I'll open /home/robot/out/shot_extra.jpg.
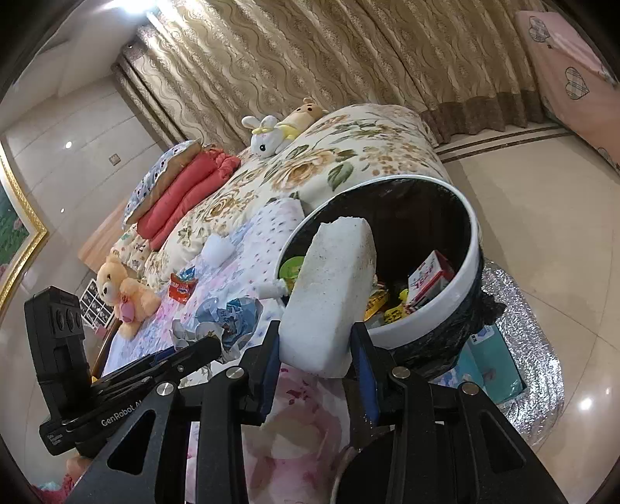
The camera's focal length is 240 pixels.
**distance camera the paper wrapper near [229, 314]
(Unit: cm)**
17.1cm.

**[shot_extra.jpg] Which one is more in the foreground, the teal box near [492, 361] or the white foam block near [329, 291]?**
The white foam block.

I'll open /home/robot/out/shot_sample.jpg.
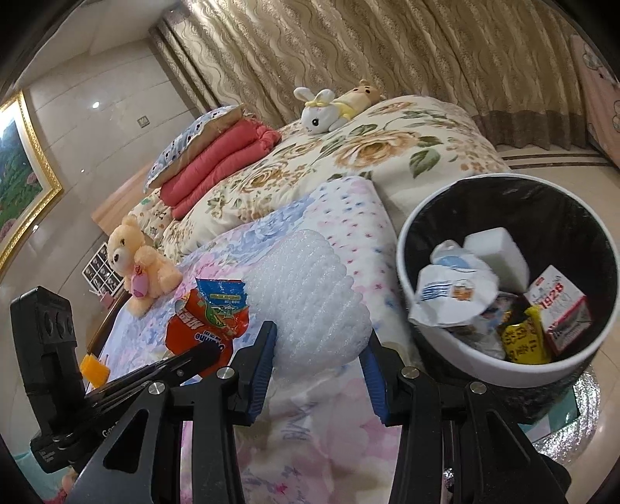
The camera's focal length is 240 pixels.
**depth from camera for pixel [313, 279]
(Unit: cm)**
11.1cm.

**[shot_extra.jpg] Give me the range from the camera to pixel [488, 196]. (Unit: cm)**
78.5cm.

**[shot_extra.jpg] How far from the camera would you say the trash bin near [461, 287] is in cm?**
14.0cm.

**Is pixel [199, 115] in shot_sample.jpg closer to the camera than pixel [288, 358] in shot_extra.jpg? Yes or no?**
No.

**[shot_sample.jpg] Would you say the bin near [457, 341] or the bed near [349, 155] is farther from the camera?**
The bed.

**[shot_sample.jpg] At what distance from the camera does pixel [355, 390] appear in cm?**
15.0cm.

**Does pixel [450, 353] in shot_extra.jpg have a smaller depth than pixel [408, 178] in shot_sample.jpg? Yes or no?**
Yes.

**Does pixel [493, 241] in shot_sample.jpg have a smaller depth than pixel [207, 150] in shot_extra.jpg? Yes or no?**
Yes.

